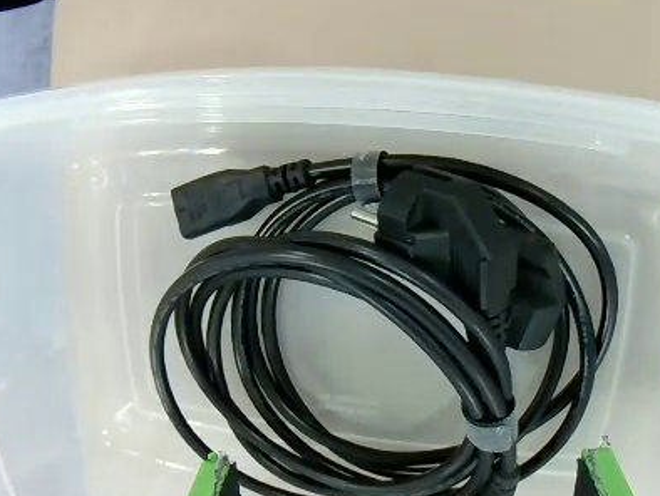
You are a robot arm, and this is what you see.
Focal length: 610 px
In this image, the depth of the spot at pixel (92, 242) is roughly 11.5 inches.
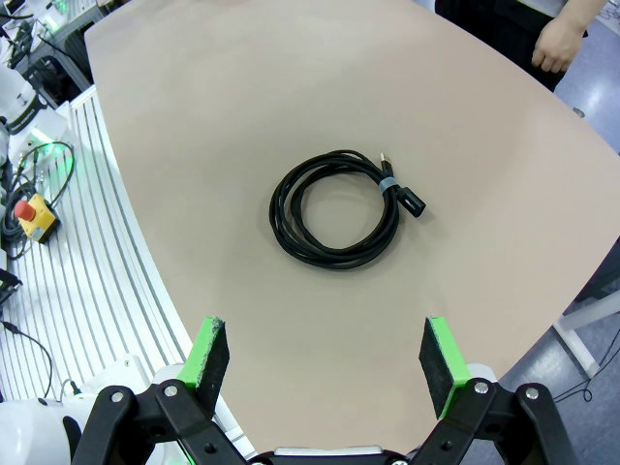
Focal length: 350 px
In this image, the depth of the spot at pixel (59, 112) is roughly 31.5 inches.
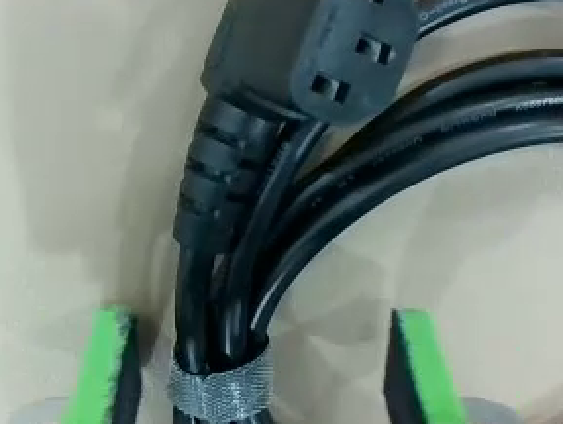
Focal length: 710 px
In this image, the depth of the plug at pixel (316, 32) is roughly 3.5 inches.
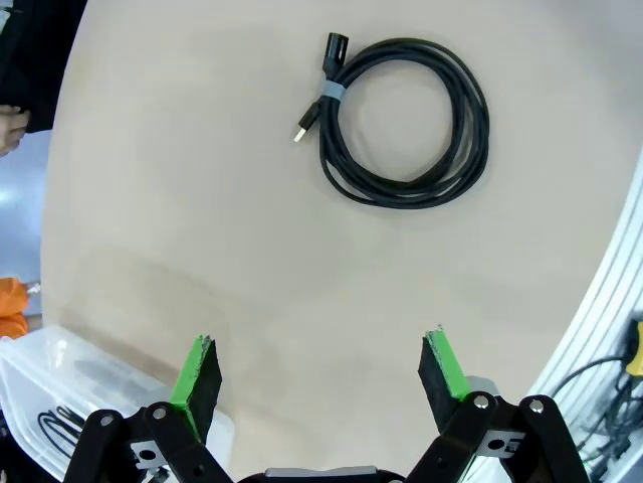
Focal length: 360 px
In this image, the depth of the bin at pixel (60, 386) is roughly 11.1 inches.
